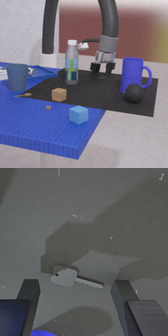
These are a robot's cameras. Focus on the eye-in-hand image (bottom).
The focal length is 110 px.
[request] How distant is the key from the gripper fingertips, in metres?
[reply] about 0.012 meters
